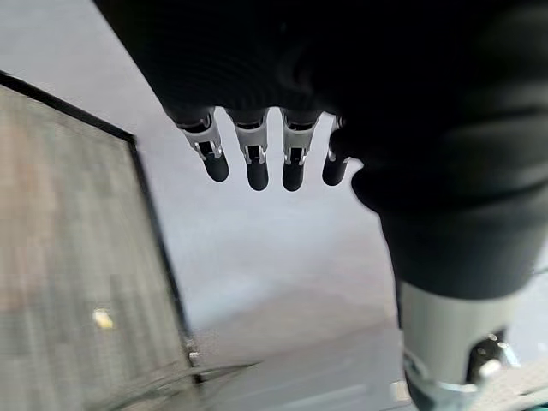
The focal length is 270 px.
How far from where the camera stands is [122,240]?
38.06 inches

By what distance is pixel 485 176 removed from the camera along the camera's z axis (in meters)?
0.06

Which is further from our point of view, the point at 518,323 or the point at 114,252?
the point at 114,252

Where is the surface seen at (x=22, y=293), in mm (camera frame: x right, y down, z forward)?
(-620, 173, 642)

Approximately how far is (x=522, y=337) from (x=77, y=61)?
1552mm

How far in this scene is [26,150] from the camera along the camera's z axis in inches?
31.29

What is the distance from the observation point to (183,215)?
1050mm

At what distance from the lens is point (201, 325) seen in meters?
0.98

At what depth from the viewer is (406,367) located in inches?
5.10

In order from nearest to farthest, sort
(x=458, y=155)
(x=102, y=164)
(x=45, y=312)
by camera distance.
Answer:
1. (x=458, y=155)
2. (x=45, y=312)
3. (x=102, y=164)

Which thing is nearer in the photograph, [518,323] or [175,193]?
[518,323]

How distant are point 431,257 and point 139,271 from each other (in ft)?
3.49

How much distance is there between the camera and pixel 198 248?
39.94 inches

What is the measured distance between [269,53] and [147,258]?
1105 millimetres

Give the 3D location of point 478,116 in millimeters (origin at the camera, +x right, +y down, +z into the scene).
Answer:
(38, -20, 52)

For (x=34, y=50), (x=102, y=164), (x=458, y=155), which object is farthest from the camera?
(x=102, y=164)

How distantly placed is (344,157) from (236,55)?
40 mm

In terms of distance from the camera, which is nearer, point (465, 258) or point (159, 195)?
point (465, 258)

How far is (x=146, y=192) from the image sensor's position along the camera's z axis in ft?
3.67

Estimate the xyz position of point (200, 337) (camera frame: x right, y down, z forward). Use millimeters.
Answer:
(-288, 423, 976)

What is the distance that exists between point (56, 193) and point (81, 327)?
414 millimetres

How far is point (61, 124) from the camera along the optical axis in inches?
37.06

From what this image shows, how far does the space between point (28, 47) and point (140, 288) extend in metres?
0.82
